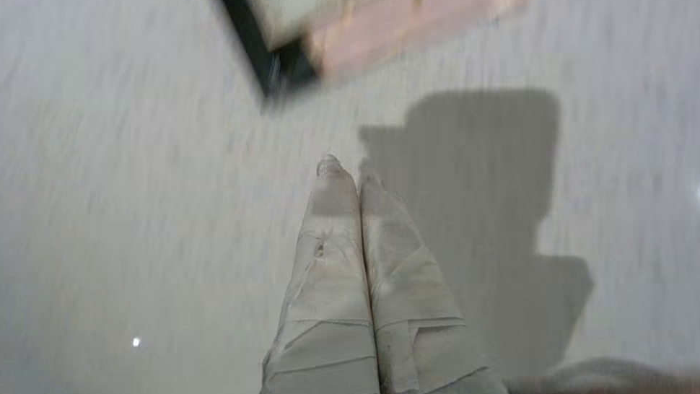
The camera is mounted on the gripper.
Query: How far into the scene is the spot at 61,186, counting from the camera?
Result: 0.205 metres.
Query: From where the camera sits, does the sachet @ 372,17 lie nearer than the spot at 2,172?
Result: Yes.
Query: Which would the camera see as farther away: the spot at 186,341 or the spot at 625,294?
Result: The spot at 186,341.
